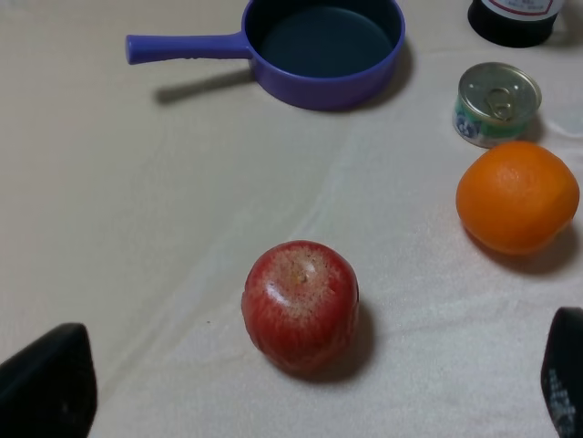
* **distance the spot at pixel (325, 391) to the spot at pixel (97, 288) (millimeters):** 173
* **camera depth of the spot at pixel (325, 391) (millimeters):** 353
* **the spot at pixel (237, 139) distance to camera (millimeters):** 464
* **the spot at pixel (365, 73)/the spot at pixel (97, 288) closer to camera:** spot at pixel (97, 288)
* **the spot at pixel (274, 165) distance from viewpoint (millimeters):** 449
